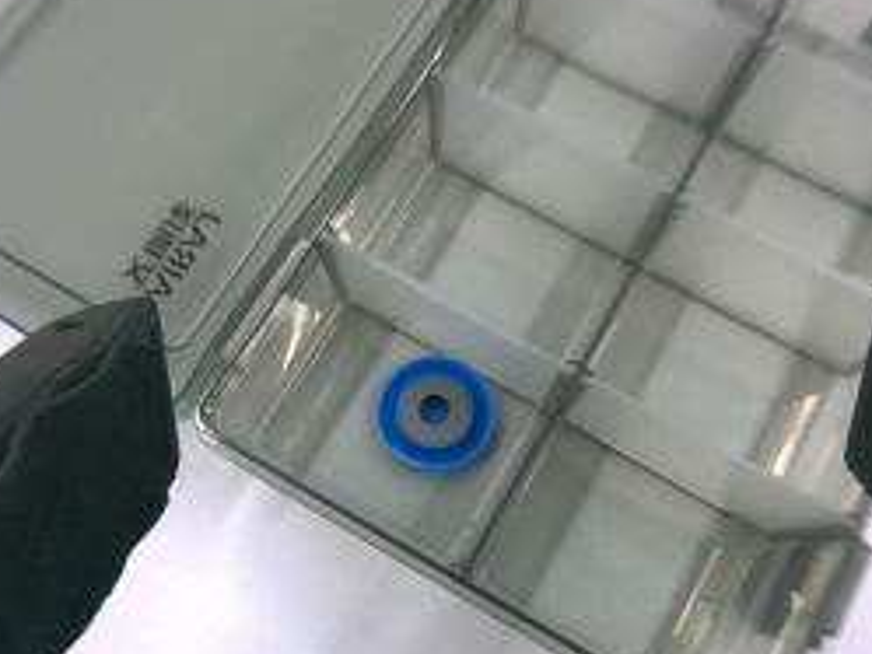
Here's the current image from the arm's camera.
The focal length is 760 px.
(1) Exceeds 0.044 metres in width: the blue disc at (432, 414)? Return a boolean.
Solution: false
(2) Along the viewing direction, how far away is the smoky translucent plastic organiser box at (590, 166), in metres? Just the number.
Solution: 0.181
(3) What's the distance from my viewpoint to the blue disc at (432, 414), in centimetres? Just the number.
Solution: 19.6
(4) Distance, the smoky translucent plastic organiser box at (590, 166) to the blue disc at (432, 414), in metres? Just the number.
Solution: 0.073
